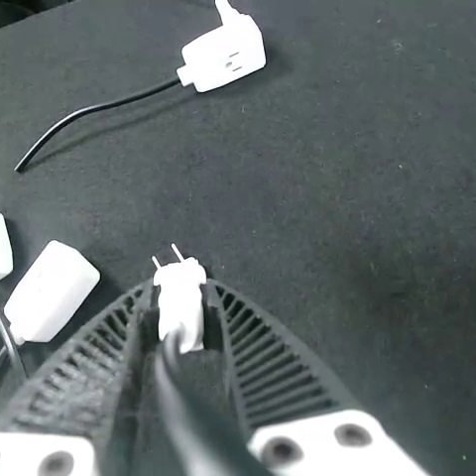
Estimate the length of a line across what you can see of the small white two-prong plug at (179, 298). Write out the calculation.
True size: about 1.2 cm
Edges: (158, 300), (202, 296)
Size in pixels = sqrt((202 - 158)^2 + (300 - 296)^2) = 44 px
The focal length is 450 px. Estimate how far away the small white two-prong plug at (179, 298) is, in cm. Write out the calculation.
Distance from the camera = focal length * true size / size in pixels = 450 * 1.2 / 44 = 12.3 cm
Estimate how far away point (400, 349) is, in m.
0.20
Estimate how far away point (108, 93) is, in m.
0.32
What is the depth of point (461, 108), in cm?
23.7
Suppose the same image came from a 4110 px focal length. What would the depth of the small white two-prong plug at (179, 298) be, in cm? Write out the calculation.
Distance from the camera = focal length * true size / size in pixels = 4110 * 1.2 / 44 = 112.1 cm
